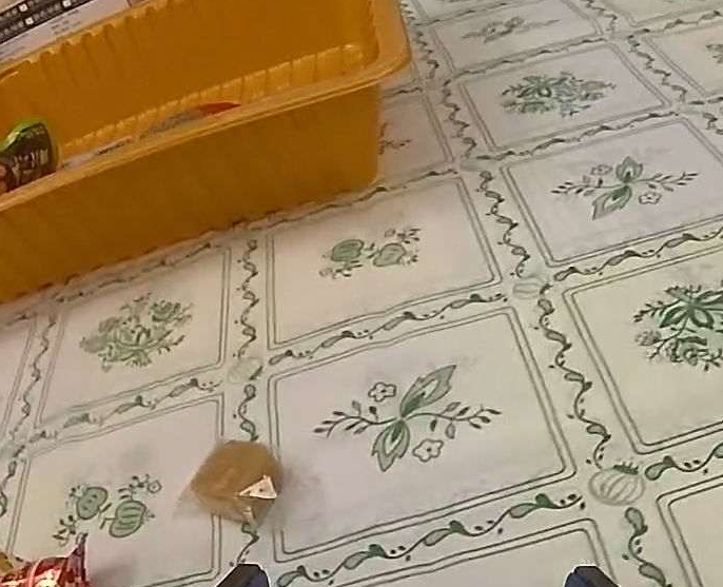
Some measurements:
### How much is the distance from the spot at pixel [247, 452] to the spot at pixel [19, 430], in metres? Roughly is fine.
~0.12 metres

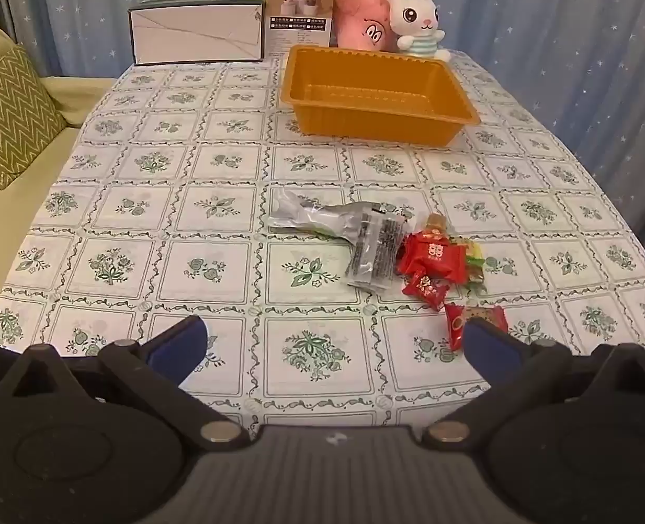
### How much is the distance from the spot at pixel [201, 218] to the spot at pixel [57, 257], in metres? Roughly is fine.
~0.17 metres

